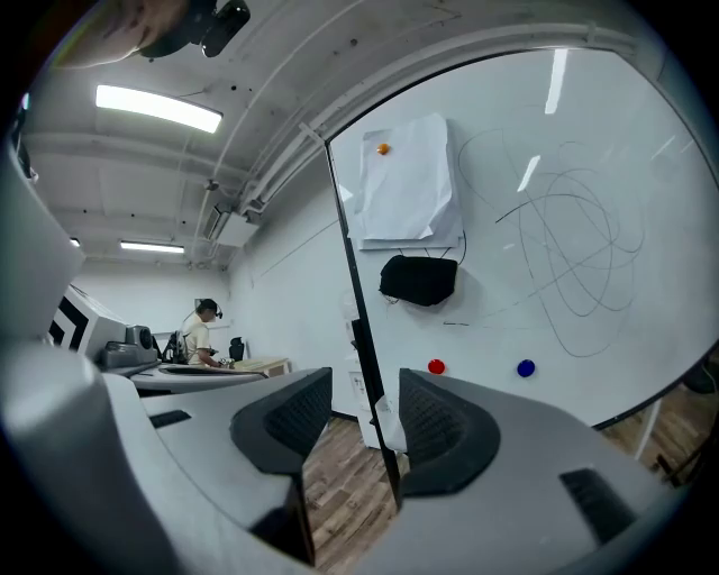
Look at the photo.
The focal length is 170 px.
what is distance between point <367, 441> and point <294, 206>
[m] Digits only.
2.86
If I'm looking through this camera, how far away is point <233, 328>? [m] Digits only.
3.74
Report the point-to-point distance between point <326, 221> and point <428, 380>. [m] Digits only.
1.96
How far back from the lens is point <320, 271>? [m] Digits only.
1.87
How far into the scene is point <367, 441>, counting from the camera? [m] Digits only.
1.12
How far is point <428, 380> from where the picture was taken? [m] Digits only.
0.08
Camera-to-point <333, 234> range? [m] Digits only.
1.77
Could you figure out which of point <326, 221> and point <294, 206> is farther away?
point <294, 206>
